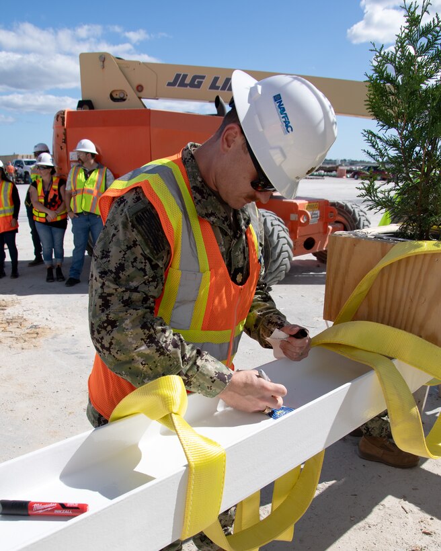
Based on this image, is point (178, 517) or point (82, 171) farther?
point (82, 171)

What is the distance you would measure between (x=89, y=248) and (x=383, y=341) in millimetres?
6763

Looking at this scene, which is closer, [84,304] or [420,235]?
[420,235]

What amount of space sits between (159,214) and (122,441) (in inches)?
25.7

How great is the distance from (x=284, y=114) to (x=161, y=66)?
6237mm

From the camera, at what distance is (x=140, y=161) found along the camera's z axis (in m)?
6.51

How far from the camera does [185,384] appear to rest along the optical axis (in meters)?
1.38

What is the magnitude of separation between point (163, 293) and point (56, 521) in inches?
27.6

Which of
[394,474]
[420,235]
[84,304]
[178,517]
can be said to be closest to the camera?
[178,517]

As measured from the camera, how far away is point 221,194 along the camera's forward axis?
1.57 m

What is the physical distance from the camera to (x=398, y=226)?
235 centimetres

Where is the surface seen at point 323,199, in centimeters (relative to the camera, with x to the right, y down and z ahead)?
(156, -115, 711)

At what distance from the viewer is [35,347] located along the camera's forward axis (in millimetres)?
4582

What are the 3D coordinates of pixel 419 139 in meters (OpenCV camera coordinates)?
(0.83, -0.57, 1.96)

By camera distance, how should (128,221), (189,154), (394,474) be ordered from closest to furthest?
(128,221) → (189,154) → (394,474)

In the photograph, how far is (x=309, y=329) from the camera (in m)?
4.98

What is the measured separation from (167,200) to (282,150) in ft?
1.28

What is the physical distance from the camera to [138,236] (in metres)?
1.35

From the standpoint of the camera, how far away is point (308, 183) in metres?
37.5

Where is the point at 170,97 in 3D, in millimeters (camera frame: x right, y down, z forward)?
(-772, -2751, 7215)

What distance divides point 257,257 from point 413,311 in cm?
65

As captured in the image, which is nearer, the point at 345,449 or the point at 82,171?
the point at 345,449

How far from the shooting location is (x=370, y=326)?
1.76 m
